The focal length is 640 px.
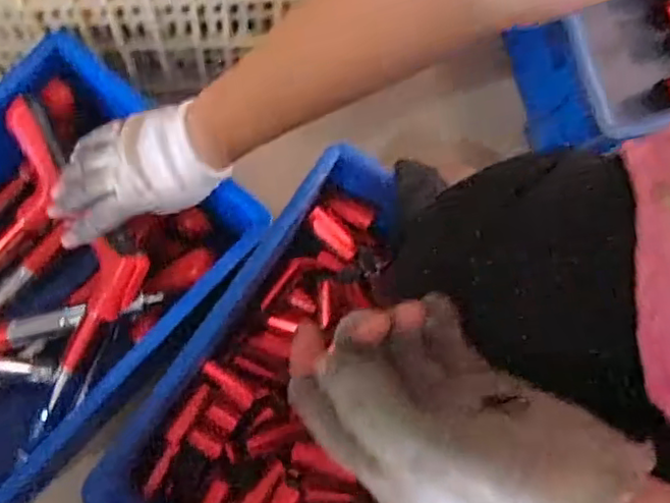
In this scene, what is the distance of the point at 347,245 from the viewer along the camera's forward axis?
2.151ft

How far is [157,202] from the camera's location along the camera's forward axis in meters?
0.481

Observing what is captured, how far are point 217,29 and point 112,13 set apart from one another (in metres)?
0.106

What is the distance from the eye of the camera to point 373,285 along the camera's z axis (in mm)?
651

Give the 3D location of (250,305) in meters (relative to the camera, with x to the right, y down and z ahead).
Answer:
(-0.093, 0.058, 0.680)

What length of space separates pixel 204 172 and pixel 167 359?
189mm

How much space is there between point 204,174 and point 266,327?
0.250 metres

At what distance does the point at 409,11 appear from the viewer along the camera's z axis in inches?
14.12

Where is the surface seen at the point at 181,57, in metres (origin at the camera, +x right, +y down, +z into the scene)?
(-0.175, -0.219, 0.703)

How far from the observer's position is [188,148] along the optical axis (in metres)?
0.462

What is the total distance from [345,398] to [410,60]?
232mm

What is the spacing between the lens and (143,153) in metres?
0.470

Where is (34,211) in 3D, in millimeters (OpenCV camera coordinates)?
(-313, -42, 622)

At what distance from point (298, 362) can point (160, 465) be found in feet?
1.279

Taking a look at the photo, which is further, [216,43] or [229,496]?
[216,43]

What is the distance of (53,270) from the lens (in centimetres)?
65.7

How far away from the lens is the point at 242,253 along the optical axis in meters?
0.578

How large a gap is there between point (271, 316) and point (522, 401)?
1.460ft

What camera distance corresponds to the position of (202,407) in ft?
2.067
